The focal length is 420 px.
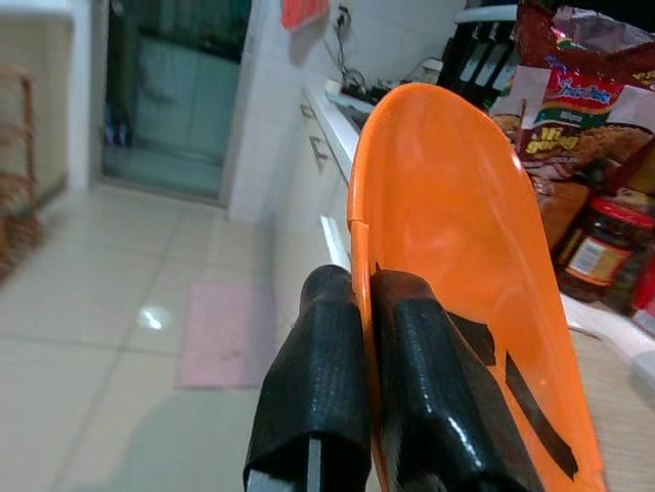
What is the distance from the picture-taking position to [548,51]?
0.402 metres

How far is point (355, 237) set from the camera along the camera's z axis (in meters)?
0.088

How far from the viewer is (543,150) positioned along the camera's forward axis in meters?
0.434

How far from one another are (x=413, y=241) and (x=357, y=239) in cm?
6.1

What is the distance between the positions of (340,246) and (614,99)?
1.475ft

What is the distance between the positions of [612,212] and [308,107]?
113.4 cm

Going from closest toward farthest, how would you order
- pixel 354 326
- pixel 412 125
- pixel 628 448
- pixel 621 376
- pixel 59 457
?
1. pixel 354 326
2. pixel 412 125
3. pixel 628 448
4. pixel 621 376
5. pixel 59 457

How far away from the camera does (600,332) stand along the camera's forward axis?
0.418 m

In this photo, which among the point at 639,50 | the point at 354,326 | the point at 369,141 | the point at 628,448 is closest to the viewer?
the point at 354,326

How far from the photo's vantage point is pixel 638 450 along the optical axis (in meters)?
0.262

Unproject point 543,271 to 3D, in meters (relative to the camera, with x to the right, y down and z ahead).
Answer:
(0.101, 0.012, 0.197)

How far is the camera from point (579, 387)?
0.626 feet

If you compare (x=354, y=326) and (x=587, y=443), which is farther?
(x=587, y=443)

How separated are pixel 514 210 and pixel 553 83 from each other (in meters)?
0.295

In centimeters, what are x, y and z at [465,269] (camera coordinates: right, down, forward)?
(5.4, 0.9, 16.8)

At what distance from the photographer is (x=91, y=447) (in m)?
0.943

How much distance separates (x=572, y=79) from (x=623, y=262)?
0.683 ft

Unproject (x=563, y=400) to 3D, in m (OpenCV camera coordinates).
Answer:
(0.103, 0.069, 0.184)

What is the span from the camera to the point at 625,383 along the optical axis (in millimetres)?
341

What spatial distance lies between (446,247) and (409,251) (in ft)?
0.087

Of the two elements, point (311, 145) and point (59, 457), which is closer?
point (59, 457)

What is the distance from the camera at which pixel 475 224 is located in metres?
0.174

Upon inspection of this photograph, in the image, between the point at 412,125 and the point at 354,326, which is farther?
the point at 412,125
